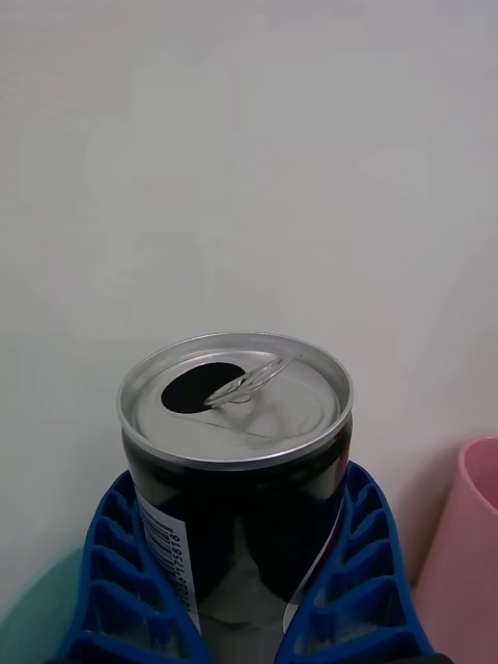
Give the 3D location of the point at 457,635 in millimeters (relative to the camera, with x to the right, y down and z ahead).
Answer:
(177, 254, 341)

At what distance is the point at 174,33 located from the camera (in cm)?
19.5

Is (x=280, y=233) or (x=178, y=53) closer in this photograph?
(x=178, y=53)

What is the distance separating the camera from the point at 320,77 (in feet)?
0.74

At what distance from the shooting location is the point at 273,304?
26.0 cm

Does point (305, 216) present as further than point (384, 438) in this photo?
No

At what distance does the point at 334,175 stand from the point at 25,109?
0.549 ft

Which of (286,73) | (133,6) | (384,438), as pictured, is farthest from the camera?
(384,438)

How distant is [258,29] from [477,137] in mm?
170

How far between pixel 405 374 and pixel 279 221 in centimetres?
16.9

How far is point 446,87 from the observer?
0.851 ft

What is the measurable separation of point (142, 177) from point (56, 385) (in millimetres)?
120

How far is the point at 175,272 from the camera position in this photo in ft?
0.75

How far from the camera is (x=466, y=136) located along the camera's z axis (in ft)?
0.90

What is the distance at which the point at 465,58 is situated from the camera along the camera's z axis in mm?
258

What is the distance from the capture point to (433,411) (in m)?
0.36

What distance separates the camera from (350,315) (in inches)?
11.29

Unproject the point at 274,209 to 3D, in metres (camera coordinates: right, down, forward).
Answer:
(0.016, -0.074, 0.241)

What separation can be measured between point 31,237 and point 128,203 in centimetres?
4.9

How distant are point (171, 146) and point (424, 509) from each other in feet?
1.34

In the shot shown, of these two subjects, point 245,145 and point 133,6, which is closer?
point 133,6

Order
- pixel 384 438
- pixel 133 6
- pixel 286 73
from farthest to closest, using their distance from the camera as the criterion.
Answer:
pixel 384 438 > pixel 286 73 > pixel 133 6

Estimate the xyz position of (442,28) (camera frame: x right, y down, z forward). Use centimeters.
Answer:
(11.9, -18.7, 24.7)
